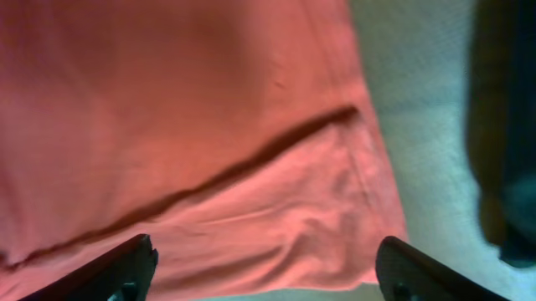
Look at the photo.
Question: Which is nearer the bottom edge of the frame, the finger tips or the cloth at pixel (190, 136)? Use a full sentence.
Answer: The finger tips are closer to the bottom edge than the cloth at pixel (190, 136).

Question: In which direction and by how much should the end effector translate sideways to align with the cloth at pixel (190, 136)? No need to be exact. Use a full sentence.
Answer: The left/right gap between the gripper fingers and the cloth at pixel (190, 136) measures 5 cm left.

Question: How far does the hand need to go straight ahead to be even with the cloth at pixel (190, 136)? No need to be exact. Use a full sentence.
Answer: Moving straight along its axis, the tool tip reaches the level of the cloth at pixel (190, 136) after 10 cm.

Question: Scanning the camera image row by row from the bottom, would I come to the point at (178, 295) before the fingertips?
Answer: Yes.

